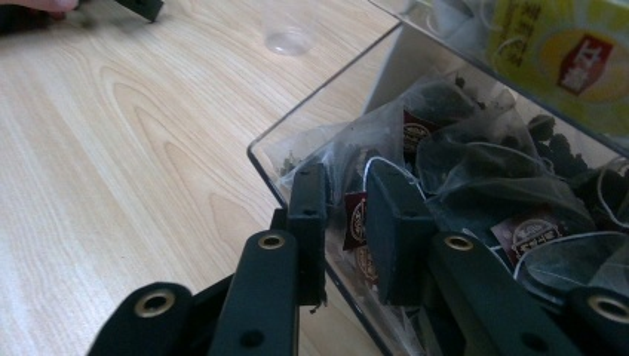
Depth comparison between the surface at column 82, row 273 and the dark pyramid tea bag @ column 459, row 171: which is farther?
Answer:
the surface at column 82, row 273
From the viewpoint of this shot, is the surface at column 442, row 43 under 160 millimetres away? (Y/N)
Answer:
Y
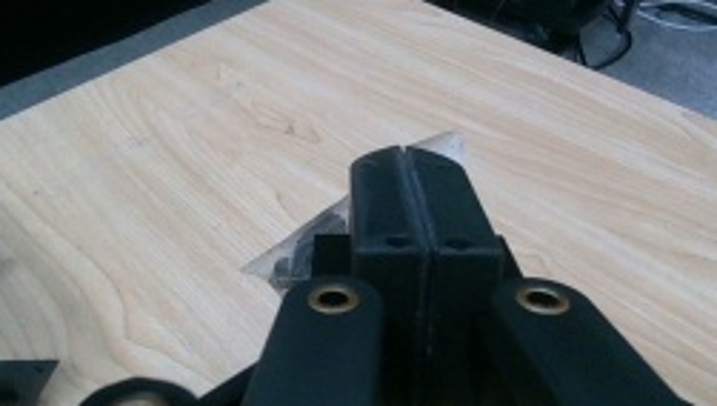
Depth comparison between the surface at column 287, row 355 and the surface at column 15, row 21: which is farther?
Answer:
the surface at column 15, row 21
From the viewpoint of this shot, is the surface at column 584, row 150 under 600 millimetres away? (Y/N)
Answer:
Y
